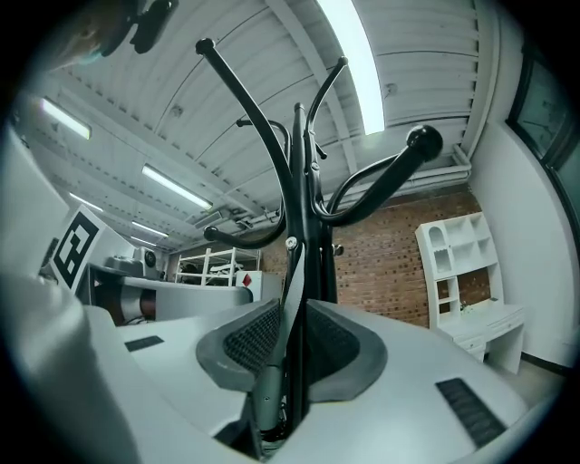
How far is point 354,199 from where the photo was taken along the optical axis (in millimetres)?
1877

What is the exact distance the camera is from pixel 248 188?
2.263 meters

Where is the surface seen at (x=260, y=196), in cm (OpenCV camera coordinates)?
(-60.0, -69.4, 248.0)

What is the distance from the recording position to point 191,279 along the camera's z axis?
319.1 centimetres

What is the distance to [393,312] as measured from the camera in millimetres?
1352

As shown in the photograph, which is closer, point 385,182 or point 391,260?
point 385,182

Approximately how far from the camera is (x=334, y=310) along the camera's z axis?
87mm

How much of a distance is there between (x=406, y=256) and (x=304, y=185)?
2.018 metres

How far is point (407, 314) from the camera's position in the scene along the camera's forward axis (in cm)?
125.2

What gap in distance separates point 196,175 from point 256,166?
2.999 ft

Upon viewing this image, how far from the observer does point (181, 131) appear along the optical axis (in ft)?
3.869

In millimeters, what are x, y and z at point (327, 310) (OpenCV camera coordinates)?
(25, 54, 87)

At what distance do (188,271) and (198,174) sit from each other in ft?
10.318

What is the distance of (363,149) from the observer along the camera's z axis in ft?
4.847

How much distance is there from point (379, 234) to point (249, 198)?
7.585 feet

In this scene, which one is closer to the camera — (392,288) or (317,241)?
(317,241)

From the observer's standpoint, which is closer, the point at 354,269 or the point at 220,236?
the point at 220,236

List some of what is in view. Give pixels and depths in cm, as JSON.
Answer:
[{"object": "pole", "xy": [301, 182], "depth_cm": 15.4}]
